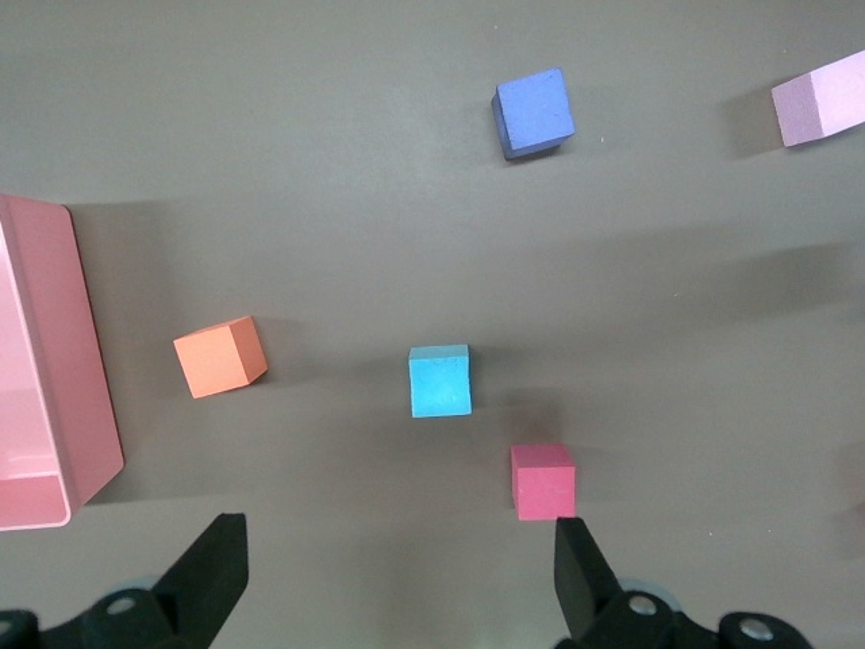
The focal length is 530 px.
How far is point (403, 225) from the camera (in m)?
0.546
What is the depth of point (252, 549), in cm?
61.8
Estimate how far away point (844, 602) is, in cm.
61.5
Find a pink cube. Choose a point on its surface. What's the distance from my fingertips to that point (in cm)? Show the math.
Where the fingertips would meet: pixel (403, 528), depth ~ 16.4 cm
Pink cube: pixel (542, 467), depth ~ 52.5 cm
Ahead = object depth - fingertip depth = 52.5 - 16.4 = 36.1 cm
Right of the fingertips ~ 11.7 cm
Down from the fingertips ~ 7.5 cm
Straight-line distance = sqrt(ahead**2 + right**2 + down**2) = sqrt(36.1**2 + 11.7**2 + 7.5**2) = 38.7 cm
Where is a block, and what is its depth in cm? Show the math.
Position in the image: (530, 104)
Edges: (523, 77), (543, 149)
Size in pixels = sqrt((543 - 523)**2 + (149 - 77)**2) = 75 px
True size ~ 6.4 cm
Depth = focal length * true size / size in pixels = 530 * 6.4 / 75 = 45.2 cm
